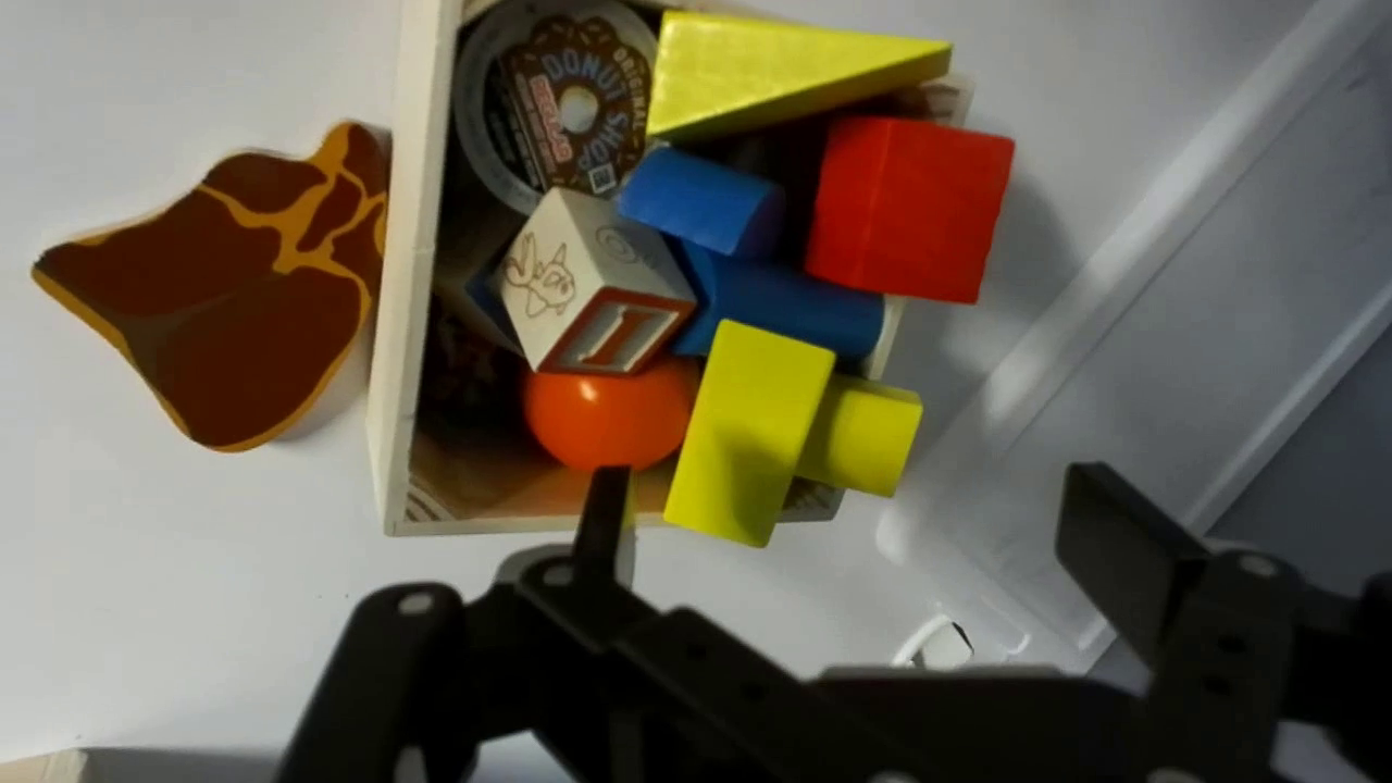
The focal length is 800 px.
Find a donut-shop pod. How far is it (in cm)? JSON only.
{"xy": [549, 103], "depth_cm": 17.1}
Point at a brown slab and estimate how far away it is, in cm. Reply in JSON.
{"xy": [234, 299], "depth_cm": 19.7}
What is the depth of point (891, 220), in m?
0.182
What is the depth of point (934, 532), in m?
0.348
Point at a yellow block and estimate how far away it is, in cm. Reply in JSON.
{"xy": [750, 435], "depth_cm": 19.8}
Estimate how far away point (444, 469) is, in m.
0.200
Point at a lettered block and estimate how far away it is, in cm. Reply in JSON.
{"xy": [598, 285], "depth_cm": 16.3}
